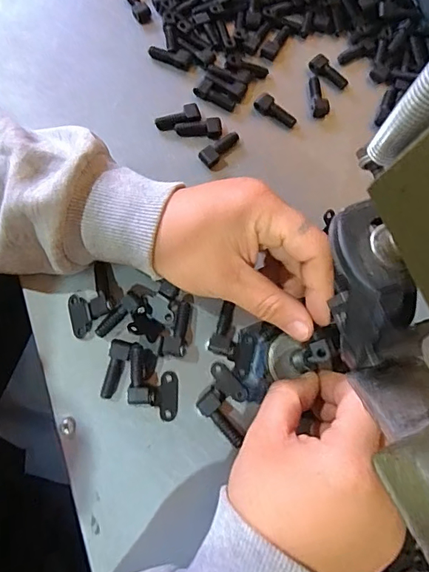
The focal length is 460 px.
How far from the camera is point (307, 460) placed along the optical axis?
0.228m

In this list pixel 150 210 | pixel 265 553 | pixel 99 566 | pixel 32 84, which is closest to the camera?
pixel 265 553

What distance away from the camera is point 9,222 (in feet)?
0.823

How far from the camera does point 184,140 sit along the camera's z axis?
346 mm

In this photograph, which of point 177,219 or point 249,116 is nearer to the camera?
point 177,219

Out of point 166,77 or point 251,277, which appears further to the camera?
point 166,77

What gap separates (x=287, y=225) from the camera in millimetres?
238

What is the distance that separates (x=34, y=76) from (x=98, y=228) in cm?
18.4

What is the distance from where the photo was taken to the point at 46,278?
0.312m

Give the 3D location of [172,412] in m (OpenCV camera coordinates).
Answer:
(-0.027, 0.076, 0.305)

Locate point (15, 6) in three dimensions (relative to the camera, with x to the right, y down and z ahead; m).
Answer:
(-0.173, -0.244, 0.361)

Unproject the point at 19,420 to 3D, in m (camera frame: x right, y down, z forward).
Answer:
(-0.238, 0.157, 0.580)

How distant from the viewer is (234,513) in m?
0.236

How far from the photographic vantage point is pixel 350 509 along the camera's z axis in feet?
0.723

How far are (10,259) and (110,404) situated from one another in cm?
11.0

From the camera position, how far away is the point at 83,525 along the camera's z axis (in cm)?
28.9

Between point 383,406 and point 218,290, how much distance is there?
102 millimetres

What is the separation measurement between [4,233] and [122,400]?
0.128 metres

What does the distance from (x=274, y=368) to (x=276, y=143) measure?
174mm

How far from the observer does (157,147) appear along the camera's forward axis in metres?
0.347

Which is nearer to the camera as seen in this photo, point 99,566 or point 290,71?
point 99,566

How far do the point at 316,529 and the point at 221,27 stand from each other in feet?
1.178

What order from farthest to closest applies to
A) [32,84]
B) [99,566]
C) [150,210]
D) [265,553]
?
[32,84] > [99,566] > [150,210] > [265,553]
